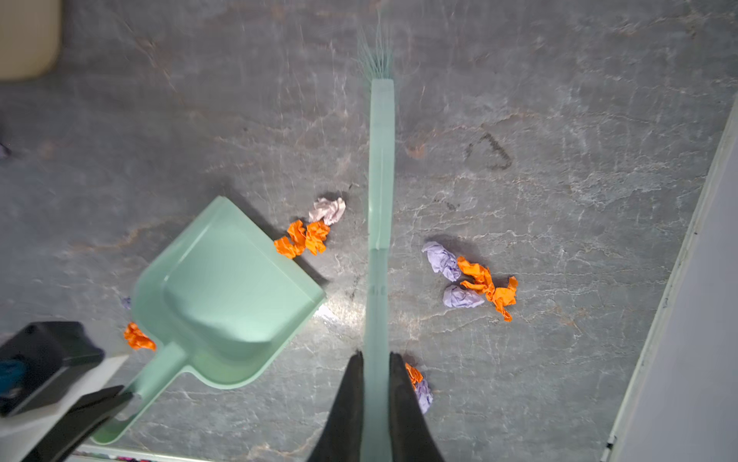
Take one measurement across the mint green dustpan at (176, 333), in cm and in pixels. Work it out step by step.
Real span ≈ 12.2 cm
Opposite edges: (134, 293), (232, 387)
Span in the image = √((232 - 134)² + (387 - 293)²) = 136 px
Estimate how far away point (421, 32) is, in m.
0.248
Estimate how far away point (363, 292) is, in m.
0.295
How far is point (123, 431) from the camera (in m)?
0.223
